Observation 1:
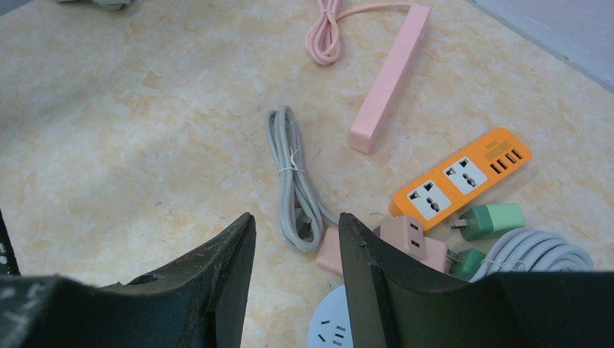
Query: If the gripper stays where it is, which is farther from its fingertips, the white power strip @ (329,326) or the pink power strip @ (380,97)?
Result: the pink power strip
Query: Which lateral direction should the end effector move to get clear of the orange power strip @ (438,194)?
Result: left
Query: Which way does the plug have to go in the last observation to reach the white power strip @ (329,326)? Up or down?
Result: down
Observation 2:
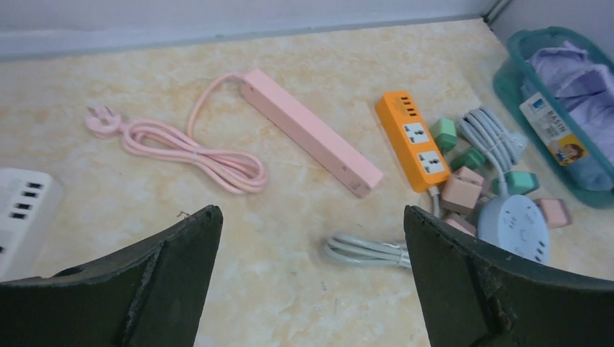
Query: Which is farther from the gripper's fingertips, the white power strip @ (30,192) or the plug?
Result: the plug
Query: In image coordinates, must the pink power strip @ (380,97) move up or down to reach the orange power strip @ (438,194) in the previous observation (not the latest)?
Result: down
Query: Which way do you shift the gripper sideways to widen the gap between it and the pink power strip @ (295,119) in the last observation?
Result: right
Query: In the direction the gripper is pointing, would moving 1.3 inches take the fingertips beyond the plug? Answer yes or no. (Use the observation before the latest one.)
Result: no
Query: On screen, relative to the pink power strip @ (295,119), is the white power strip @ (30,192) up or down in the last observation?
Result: down
